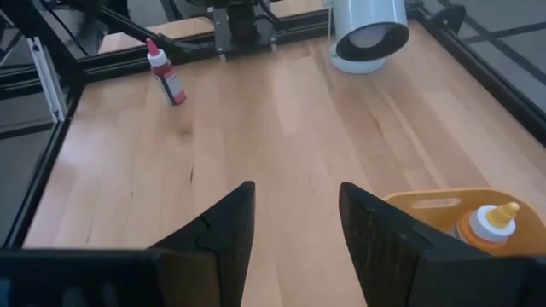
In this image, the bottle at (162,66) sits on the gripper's left.
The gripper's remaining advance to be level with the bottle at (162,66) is 14.5 in.
